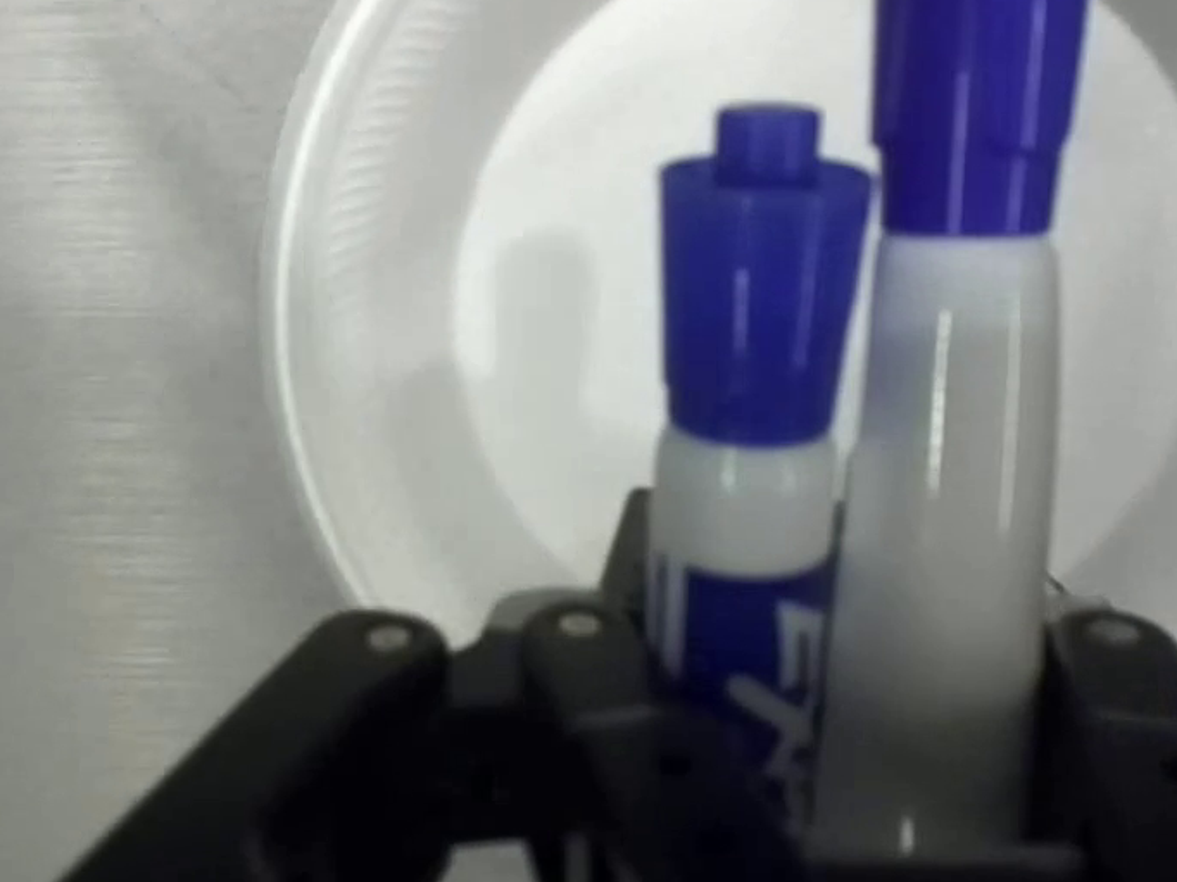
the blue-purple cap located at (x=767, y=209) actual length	31 mm
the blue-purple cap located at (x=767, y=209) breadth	18 mm
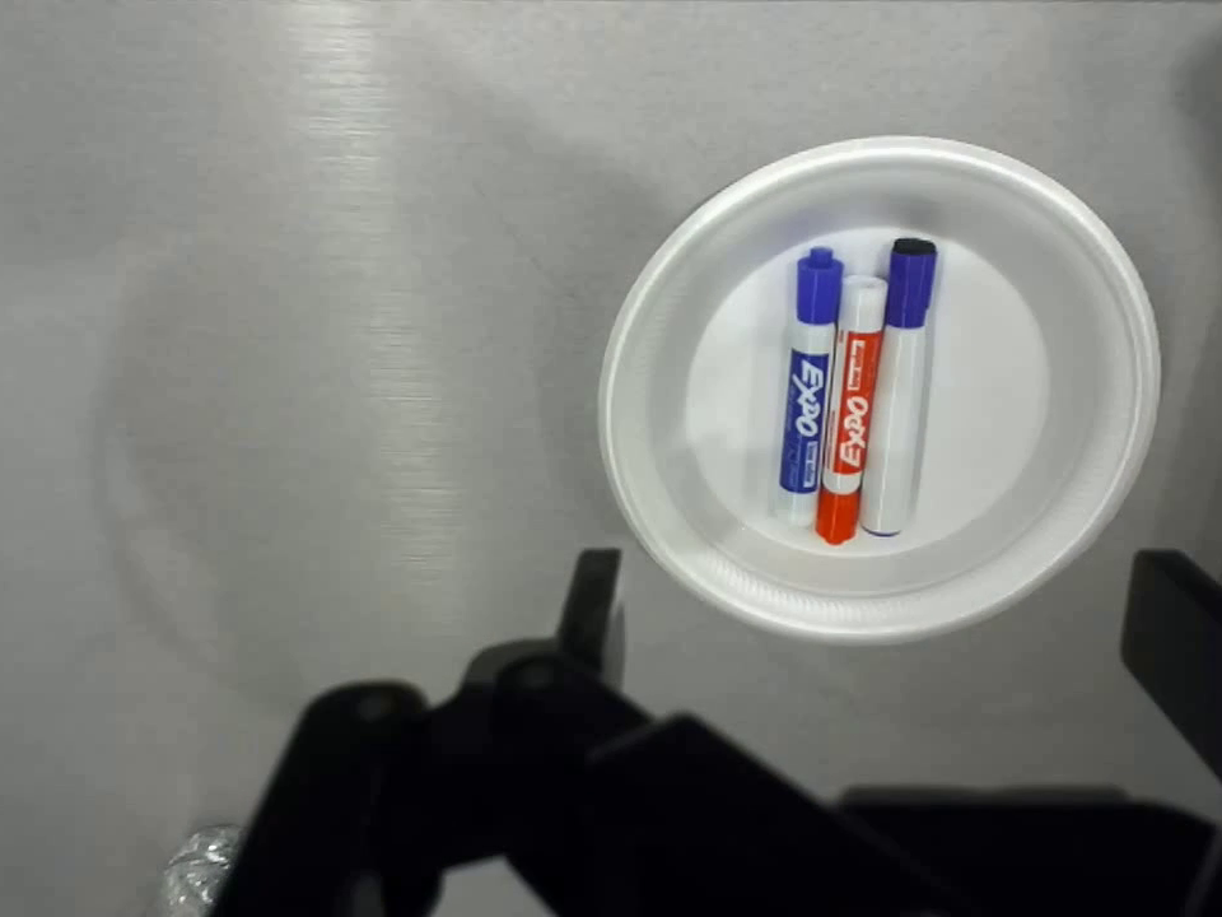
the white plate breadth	221 mm
